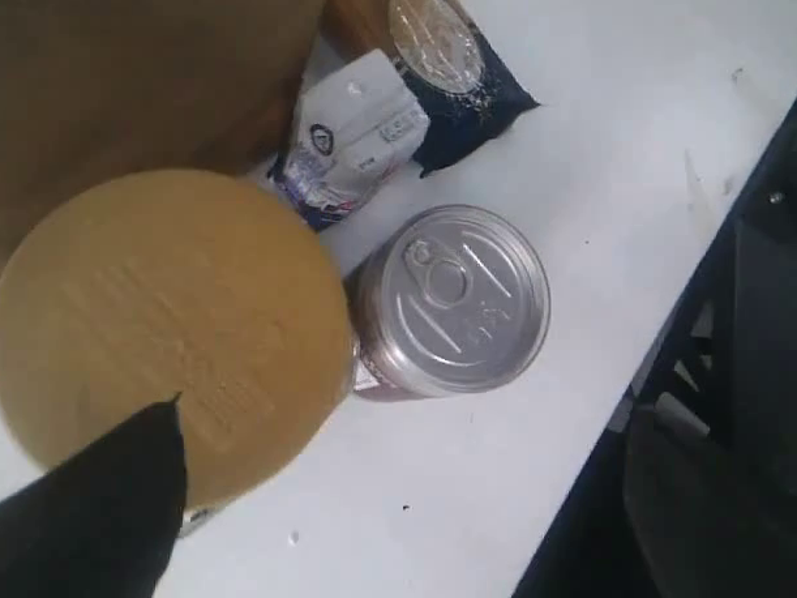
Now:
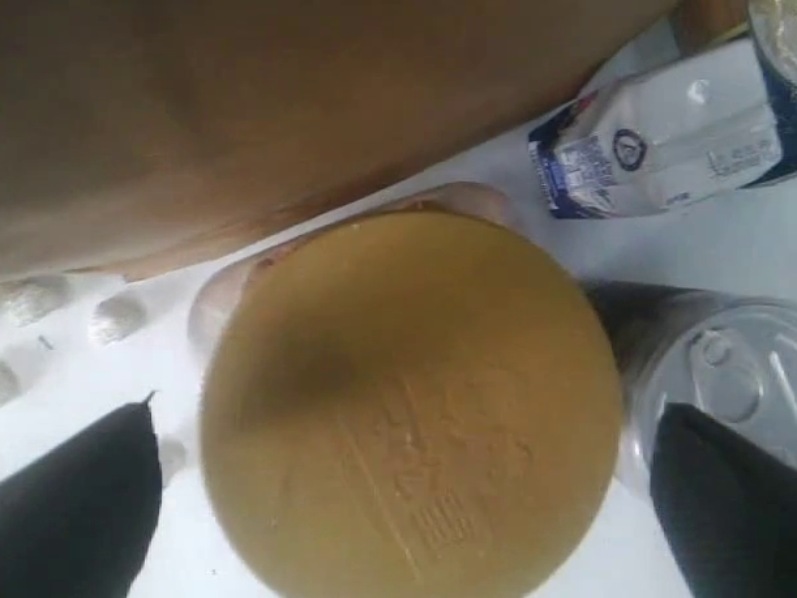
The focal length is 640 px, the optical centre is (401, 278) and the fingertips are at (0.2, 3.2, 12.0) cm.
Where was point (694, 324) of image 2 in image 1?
[400, 236]
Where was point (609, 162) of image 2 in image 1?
[316, 157]
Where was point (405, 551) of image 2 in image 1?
[201, 431]
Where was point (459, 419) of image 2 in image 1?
[219, 318]
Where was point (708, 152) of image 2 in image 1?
[377, 127]
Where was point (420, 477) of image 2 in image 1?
[198, 369]
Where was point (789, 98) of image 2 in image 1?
[445, 99]
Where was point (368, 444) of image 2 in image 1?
[147, 356]
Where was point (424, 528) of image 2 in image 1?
[213, 408]
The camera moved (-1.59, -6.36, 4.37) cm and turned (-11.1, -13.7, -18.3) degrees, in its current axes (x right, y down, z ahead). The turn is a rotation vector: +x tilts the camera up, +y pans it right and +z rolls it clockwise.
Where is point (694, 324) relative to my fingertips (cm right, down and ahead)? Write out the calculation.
Match in image 1: (400, 236)
Lens distortion: small
With the camera's turn undone = (400, 236) rotated by (11.1, 13.7, 18.3) degrees = (591, 134)
Disparity in y = 134 - 324 = -190 px
Pixels from centre = 134 - 278 = -144 px
Depth = (focal length * move down - pixels from centre * move ahead) / disparity = (640 * (-6.36) - (-144) * 4.37) / (-190) = (-4070.4 - (-629.28)) / (-190) = -3441.12 / (-190) = 18.1 cm
Right of the camera = (x - centre x) * depth / focal length = (694 - 401) * 18.1 / 640 = 8.3 cm
Down from the camera = (y - centre y) * depth / focal length = (324 - 278) * 18.1 / 640 = 1.3 cm
Offset = (right, down, depth) - fingertips = (8.3, 1.3, 18.1) - (0.2, 3.2, 12.0) = (8.1, -1.9, 6.1) cm
Would closing now pinch that exact spot? no
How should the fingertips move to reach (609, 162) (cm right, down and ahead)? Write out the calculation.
Match in image 1: (316, 157)
Lens distortion: small
With the camera's turn undone = (316, 157) rotated by (11.1, 13.7, 18.3) degrees = (533, 25)
Disparity in y = 25 - 162 = -137 px
Pixels from centre = 25 - 278 = -253 px
Depth = (focal length * move down - pixels from centre * move ahead) / disparity = (640 * (-6.36) - (-253) * 4.37) / (-137) = (-4070.4 - (-1105.61)) / (-137) = -2964.79 / (-137) = 21.6 cm
Right of the camera = (x - centre x) * depth / focal length = (609 - 401) * 21.6 / 640 = 7.0 cm
Down from the camera = (y - centre y) * depth / focal length = (162 - 278) * 21.6 / 640 = -3.9 cm
Offset = (right, down, depth) - fingertips = (7.0, -3.9, 21.6) - (0.2, 3.2, 12.0) = (6.8, -7.1, 9.6) cm
Would closing now pinch that exact spot? no
